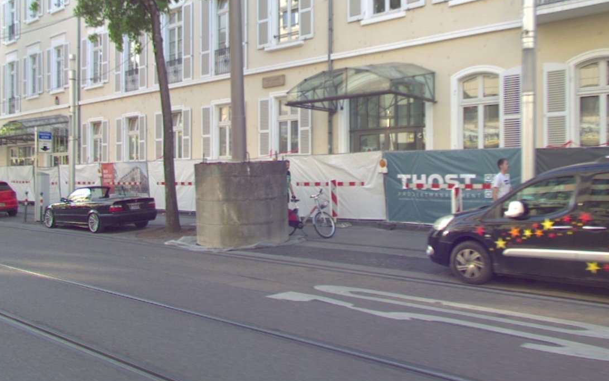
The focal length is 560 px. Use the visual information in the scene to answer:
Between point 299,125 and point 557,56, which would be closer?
point 557,56

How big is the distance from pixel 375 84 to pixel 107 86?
14.0 meters

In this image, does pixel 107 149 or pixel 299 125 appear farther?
pixel 107 149

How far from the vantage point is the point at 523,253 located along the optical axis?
7.72 meters

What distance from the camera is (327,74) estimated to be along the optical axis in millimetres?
16613

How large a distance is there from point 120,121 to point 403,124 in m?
13.6

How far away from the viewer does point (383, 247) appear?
12.1 meters

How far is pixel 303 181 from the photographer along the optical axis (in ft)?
53.6

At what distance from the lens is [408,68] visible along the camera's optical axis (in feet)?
48.7

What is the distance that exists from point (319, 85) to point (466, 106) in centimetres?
383

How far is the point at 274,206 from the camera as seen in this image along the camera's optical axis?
12362 mm

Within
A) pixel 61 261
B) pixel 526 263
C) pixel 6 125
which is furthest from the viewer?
pixel 6 125

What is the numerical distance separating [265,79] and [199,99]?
347 cm

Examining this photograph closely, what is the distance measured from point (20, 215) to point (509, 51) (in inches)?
798

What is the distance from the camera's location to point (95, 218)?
15475 mm

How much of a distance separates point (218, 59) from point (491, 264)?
14300 mm

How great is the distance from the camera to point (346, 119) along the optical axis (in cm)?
1637

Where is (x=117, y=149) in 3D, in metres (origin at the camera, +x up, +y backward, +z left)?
(1.74, -23.98, 8.17)

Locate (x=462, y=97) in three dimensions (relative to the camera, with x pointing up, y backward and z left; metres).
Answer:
(2.30, -14.17, -3.98)

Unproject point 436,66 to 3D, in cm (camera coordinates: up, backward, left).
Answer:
(311, -1438, -339)

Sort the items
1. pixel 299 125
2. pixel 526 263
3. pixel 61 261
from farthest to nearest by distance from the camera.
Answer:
pixel 299 125 → pixel 61 261 → pixel 526 263

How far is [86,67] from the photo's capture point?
25.5m

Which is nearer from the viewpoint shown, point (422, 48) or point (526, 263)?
point (526, 263)
